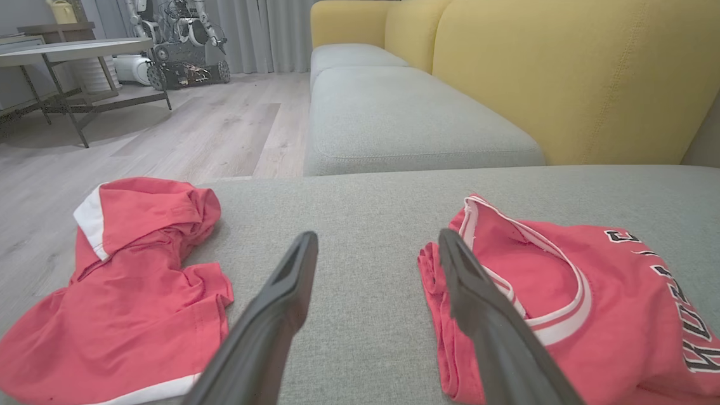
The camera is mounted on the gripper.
The surface at x=47, y=183 or the surface at x=113, y=11, which one's closer? The surface at x=47, y=183
The surface at x=292, y=75 is less than 200 centimeters from camera, true? Write 1 for yes and 0 for no. 0
How far is the surface at x=415, y=321 from where the picture was taken? 25 centimeters
Give the depth of the surface at x=276, y=115 relative to the camera. 212 centimeters
Which of the surface at x=100, y=140 and the surface at x=497, y=131 is at the greater distance from the camera? The surface at x=100, y=140
